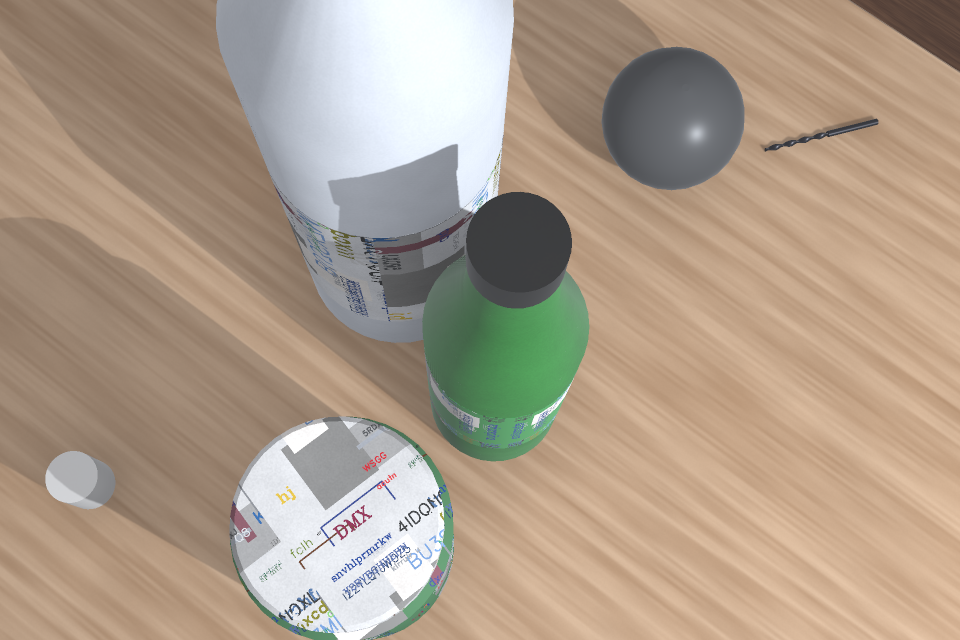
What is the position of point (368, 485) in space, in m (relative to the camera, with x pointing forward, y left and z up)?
(0.421, 0.040, -0.059)

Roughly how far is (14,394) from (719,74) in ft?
1.175

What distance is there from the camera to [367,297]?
49.0 centimetres

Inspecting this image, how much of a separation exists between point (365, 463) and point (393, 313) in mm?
103

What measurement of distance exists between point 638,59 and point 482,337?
0.715 feet

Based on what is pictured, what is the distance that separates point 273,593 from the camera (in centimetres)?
41.1

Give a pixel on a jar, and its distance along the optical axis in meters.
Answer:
[342, 530], 0.417 meters

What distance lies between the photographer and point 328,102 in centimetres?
32.7

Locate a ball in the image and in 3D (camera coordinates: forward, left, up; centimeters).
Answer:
(673, 118), at (52.6, -8.6, 9.0)

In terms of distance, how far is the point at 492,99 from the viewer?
35.6 cm

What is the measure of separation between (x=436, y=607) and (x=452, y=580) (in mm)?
14

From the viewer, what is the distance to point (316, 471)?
422mm

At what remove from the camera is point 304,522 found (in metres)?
0.418

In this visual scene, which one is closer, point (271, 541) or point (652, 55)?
point (271, 541)

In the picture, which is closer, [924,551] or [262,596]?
[262,596]

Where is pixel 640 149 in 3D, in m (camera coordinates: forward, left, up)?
(0.537, -0.073, 0.077)

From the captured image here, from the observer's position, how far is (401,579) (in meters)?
0.413

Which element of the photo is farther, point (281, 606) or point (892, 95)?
point (892, 95)

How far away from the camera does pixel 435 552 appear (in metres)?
0.417
